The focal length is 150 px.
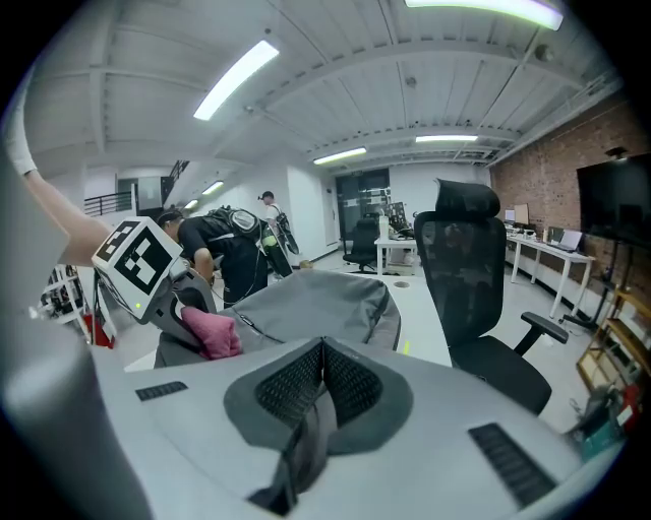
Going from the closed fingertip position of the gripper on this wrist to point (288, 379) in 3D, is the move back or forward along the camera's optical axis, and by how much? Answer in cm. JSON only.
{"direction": "back", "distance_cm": 4.1}

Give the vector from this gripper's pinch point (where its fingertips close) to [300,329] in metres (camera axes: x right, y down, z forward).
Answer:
(-0.036, 0.064, 0.153)

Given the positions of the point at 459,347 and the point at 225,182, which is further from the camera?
the point at 225,182

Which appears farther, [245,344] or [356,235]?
[356,235]

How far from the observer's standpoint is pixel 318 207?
4.104 metres

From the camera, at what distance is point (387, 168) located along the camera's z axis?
4019 mm

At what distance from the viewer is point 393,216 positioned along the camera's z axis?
1603 millimetres

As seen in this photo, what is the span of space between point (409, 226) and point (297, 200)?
2638 millimetres

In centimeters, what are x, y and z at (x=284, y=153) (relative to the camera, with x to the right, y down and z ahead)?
(-87.7, -238.1, 286.2)

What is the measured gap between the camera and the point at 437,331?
0.270 m

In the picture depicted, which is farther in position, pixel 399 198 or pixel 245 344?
pixel 399 198

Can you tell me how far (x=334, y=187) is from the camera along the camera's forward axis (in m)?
4.781

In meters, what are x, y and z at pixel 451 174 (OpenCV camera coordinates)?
(3.488, -2.479, 3.186)

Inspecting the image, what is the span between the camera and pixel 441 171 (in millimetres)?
3283

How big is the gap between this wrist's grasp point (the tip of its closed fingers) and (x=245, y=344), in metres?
0.176

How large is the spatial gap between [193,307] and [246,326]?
0.318ft

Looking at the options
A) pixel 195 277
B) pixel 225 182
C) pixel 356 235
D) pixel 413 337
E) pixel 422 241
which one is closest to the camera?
pixel 195 277

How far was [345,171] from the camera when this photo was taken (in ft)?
13.844

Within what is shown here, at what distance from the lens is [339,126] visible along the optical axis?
233.8 centimetres

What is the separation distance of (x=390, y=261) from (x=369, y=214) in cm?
105.0

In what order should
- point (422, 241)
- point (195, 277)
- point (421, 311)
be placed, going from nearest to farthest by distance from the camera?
point (195, 277) → point (421, 311) → point (422, 241)

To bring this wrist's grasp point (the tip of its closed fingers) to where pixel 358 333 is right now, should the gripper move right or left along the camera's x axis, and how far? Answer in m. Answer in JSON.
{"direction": "right", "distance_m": 0.058}

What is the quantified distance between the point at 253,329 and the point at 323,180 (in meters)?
4.761

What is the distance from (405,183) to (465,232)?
14.515 ft

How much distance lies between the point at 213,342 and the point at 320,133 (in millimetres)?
3608

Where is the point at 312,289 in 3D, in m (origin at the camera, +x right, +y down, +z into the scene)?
(-0.031, 0.068, 0.392)

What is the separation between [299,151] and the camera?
3.222m
